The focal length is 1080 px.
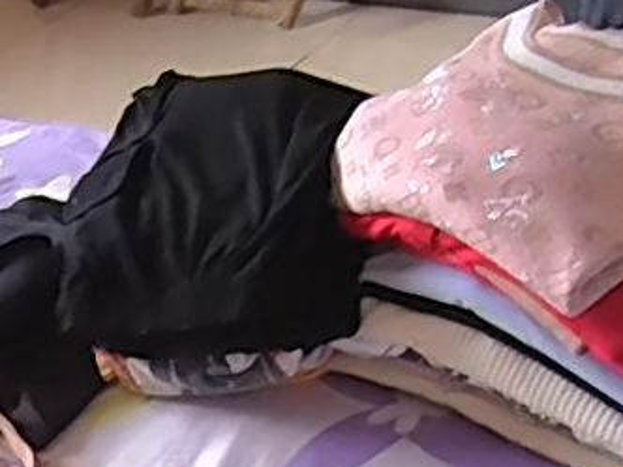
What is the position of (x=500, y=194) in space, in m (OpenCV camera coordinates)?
(0.104, -0.022, 0.611)

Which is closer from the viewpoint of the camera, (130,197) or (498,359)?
(498,359)

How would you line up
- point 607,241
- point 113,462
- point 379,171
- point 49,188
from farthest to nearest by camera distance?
point 49,188, point 113,462, point 379,171, point 607,241

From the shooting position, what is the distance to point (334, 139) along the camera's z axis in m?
0.73

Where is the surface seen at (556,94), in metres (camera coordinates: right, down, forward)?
(0.148, -0.084, 0.671)

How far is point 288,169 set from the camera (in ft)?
2.40

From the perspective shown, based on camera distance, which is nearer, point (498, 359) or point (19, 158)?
point (498, 359)

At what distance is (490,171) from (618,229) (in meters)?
0.08

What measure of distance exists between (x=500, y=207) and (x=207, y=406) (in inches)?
11.83

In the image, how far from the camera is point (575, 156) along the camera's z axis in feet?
2.04

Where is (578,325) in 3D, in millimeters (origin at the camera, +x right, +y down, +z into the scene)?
(145, 50, 604)

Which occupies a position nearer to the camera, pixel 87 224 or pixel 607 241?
pixel 607 241

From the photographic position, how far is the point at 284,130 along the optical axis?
77.3 centimetres

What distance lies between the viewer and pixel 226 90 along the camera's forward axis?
2.701 ft

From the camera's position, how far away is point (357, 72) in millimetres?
2920

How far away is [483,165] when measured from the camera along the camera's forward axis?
62.7 centimetres

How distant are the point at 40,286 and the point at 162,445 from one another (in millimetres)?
187

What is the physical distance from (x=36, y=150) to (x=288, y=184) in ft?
1.67

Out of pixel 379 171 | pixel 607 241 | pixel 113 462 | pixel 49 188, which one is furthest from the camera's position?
pixel 49 188

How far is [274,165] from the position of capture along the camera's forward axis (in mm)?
753

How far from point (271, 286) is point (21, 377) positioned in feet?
0.78

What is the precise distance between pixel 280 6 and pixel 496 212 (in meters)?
1.97

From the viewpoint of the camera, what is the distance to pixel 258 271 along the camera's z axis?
0.69m
